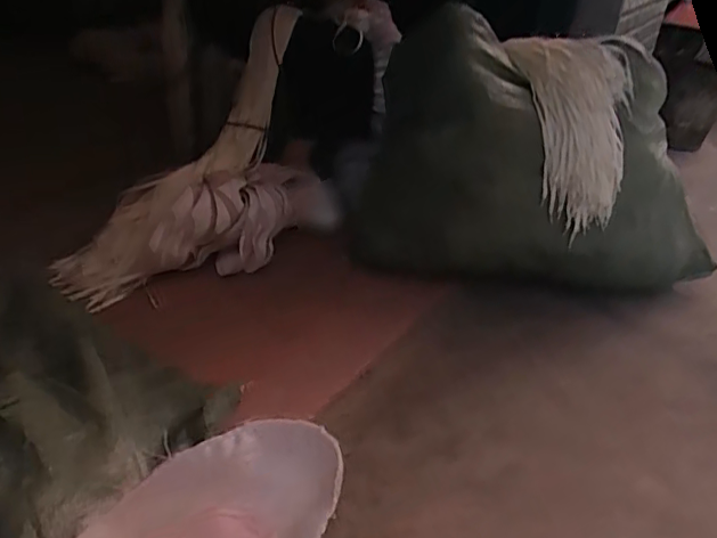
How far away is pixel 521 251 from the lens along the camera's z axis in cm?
135.5

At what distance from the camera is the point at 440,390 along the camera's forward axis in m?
1.169

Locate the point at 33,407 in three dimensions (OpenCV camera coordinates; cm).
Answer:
(-39.8, 17.0, 77.9)

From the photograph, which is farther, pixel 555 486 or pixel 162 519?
pixel 555 486

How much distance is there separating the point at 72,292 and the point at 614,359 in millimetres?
1099

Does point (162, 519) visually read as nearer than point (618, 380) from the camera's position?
Yes

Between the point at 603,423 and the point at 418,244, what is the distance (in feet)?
1.669

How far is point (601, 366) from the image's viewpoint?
4.115ft

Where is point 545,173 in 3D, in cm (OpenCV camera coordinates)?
(37.6, -19.2, 128.7)

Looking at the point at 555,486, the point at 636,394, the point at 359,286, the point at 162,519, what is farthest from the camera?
the point at 359,286

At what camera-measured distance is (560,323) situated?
134.7 cm

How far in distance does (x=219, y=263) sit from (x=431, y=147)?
0.518 metres

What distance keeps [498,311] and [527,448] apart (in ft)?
1.176

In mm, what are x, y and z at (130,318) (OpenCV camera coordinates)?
(-446, 97, 1244)

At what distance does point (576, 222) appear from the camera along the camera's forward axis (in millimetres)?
1325

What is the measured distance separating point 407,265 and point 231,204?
41.2 cm

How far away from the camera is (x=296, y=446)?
1.461 ft

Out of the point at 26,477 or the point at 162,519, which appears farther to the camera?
the point at 26,477

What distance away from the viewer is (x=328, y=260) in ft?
4.603

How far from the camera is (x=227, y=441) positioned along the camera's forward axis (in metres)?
0.441

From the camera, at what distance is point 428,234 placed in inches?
53.89

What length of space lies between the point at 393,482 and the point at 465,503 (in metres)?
0.112

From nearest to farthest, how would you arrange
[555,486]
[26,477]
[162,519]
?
[162,519]
[26,477]
[555,486]
